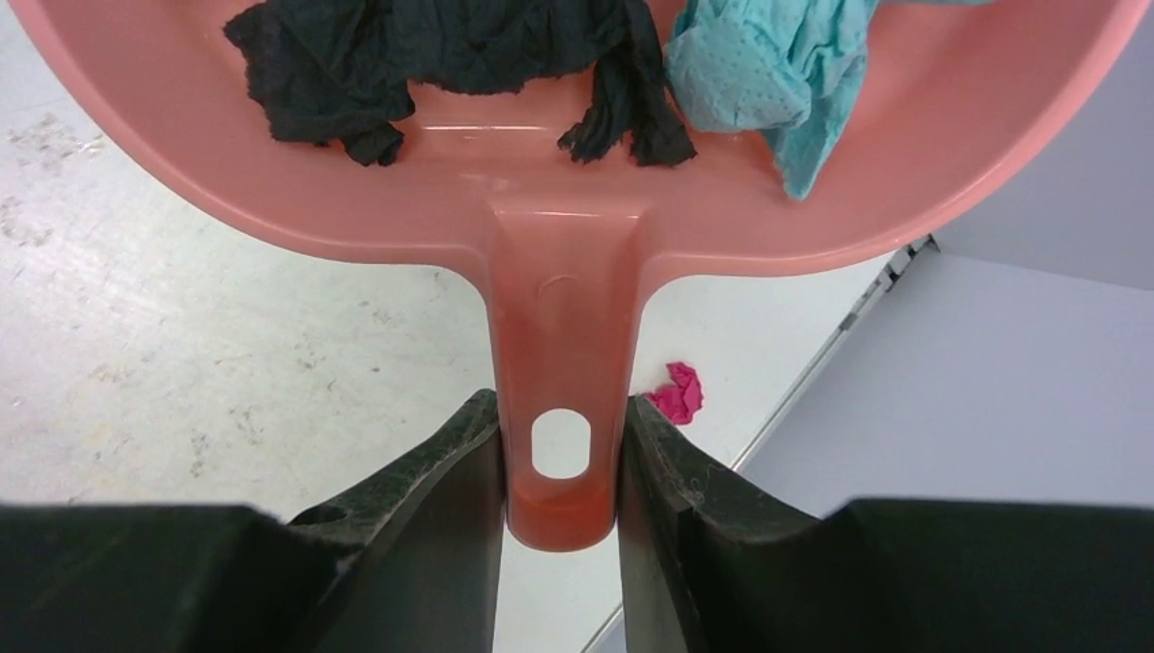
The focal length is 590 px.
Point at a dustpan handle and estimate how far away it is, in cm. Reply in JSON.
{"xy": [562, 264], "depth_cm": 10.0}
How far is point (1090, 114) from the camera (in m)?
0.330
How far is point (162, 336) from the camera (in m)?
0.338
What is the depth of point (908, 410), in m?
0.497
